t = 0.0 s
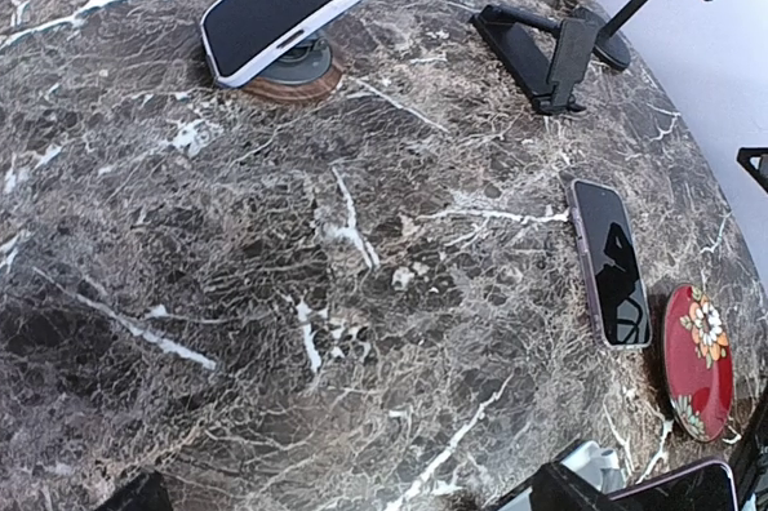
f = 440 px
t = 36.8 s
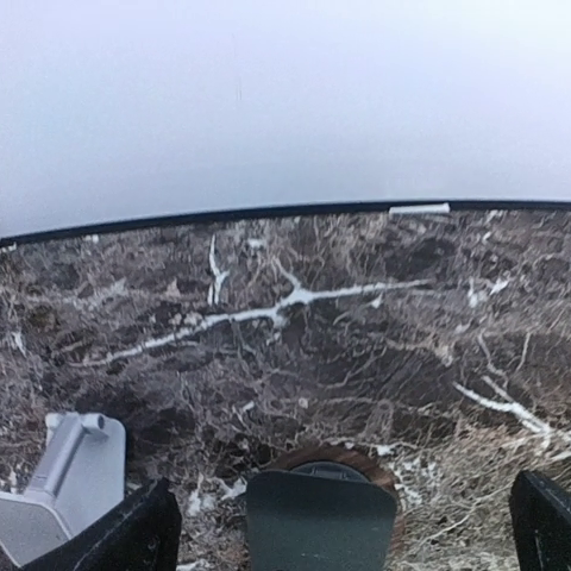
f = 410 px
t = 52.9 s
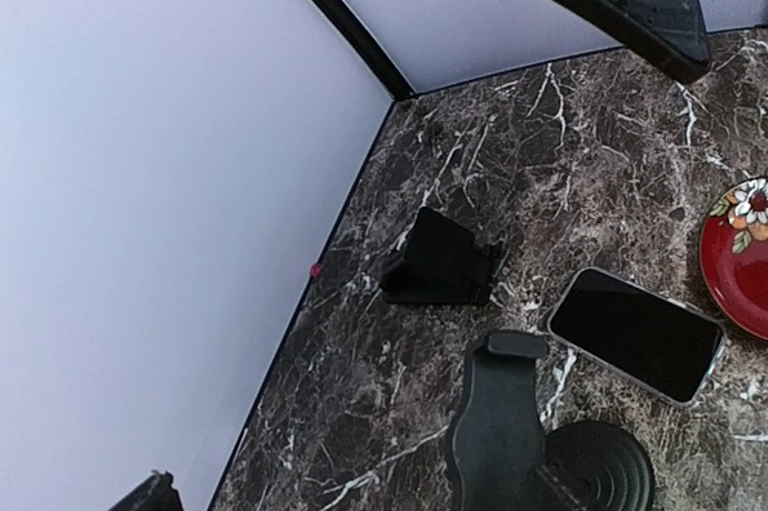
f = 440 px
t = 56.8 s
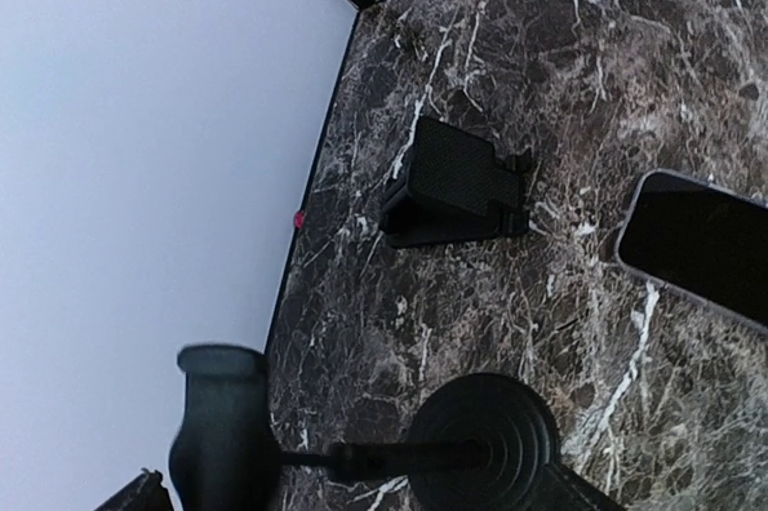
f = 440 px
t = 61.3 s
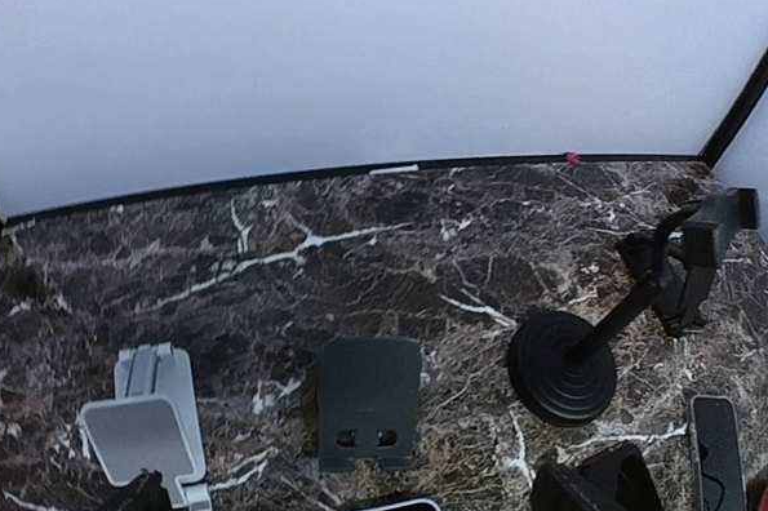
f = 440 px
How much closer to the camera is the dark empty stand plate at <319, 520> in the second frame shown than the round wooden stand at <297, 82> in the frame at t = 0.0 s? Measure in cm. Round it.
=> 12
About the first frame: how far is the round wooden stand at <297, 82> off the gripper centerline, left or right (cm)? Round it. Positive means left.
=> +4
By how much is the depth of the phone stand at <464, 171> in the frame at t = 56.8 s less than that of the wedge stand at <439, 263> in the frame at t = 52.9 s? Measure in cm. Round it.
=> 11
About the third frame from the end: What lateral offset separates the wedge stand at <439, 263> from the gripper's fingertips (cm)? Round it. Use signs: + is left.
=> -9
